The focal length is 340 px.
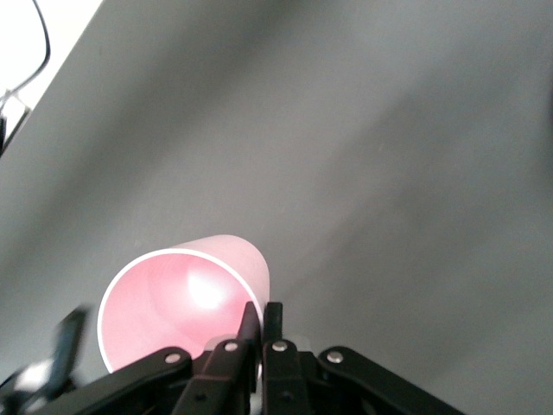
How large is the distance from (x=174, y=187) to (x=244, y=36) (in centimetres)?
23.3

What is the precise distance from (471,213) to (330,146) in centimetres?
22.1

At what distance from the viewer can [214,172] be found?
49.0 cm

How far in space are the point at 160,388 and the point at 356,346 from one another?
0.50 metres

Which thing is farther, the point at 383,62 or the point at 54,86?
the point at 54,86

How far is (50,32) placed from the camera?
18.10 inches

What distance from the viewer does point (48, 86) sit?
0.48 meters

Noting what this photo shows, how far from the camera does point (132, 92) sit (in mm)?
470

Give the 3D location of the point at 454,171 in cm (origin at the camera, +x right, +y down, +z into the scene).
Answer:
(24.2, -5.1, 45.7)

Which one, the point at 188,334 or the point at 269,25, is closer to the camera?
the point at 188,334

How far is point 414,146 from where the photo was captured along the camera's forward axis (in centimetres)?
45.3

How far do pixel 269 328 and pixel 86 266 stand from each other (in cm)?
52.6

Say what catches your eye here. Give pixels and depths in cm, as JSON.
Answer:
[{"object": "pink cup", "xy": [186, 303], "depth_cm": 20.8}]

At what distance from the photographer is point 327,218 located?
49.2 centimetres

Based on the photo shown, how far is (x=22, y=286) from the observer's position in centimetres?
57.5

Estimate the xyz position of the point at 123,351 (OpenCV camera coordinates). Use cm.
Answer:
(-7.4, 6.8, 15.7)

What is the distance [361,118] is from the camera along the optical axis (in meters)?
0.45

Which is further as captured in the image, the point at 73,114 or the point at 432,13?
the point at 73,114
